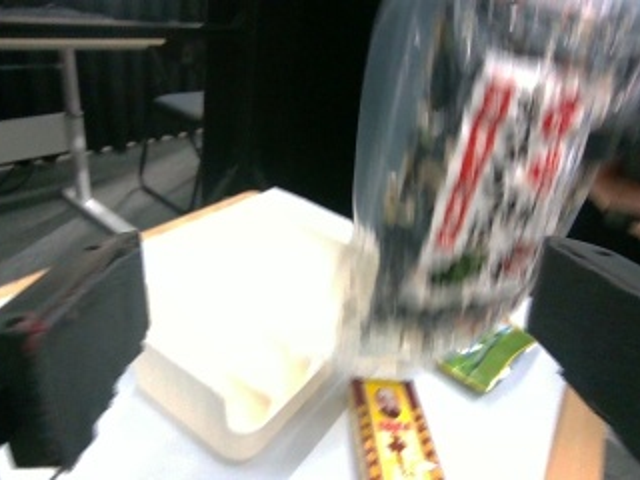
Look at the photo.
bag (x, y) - (475, 181)
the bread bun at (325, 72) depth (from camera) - not in frame
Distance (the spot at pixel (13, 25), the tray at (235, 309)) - 36in
